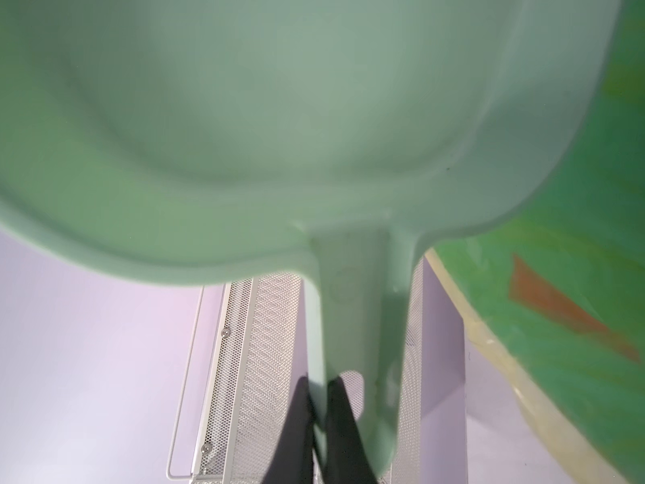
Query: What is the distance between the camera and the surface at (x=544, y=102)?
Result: roughly 8.1cm
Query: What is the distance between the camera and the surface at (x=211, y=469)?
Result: roughly 35.5cm
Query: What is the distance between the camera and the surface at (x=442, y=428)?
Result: roughly 46.9cm
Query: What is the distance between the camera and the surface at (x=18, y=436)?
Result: roughly 35.7cm
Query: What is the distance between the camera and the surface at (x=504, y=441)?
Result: roughly 36.8cm
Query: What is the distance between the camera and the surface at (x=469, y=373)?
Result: roughly 44.5cm
